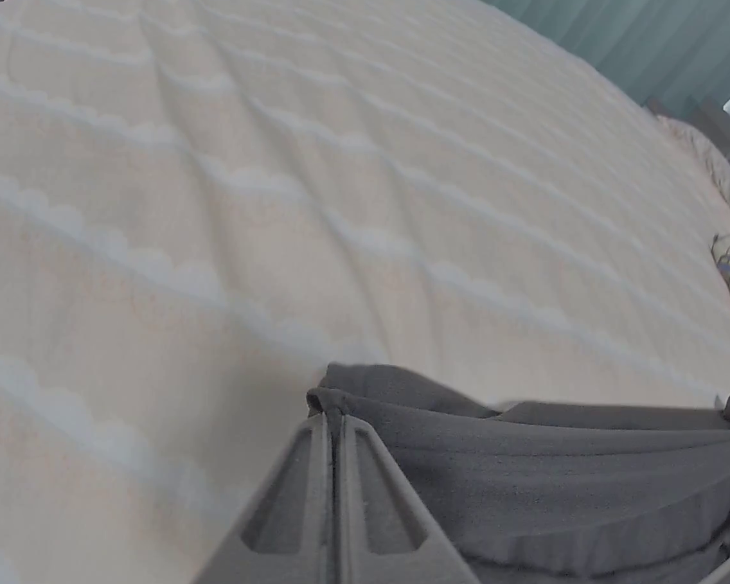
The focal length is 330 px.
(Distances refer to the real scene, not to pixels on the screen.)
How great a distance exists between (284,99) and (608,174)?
0.449 m

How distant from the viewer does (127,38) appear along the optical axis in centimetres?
19.8

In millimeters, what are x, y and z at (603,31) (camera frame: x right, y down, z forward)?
(1043, -1044, 981)

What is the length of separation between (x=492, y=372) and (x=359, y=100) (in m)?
0.234

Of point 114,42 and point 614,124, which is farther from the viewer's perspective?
point 614,124

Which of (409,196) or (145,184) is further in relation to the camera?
(409,196)

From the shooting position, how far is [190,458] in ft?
0.379

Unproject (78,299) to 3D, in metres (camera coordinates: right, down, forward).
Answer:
(-0.130, 0.007, 0.120)

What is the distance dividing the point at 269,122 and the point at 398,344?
0.559ft

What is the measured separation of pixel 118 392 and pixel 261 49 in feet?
0.998

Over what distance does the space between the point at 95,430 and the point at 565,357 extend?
266 millimetres

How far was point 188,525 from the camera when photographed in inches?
4.12

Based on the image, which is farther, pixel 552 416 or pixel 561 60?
pixel 561 60

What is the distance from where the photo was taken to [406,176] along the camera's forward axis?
23.3cm

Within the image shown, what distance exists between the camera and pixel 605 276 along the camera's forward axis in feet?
0.907

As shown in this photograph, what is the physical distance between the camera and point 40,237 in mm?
121

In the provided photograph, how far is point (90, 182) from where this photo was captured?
5.64 inches

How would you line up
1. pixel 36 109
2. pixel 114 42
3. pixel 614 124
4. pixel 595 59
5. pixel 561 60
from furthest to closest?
pixel 595 59, pixel 561 60, pixel 614 124, pixel 114 42, pixel 36 109

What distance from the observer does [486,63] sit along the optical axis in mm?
436

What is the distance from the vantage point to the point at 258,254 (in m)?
0.163

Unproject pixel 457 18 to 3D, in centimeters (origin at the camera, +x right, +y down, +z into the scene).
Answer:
(20.3, -54.7, 53.6)

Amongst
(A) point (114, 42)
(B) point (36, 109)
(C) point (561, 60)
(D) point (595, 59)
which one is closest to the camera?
(B) point (36, 109)

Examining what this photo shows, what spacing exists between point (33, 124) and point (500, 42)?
76.9 centimetres
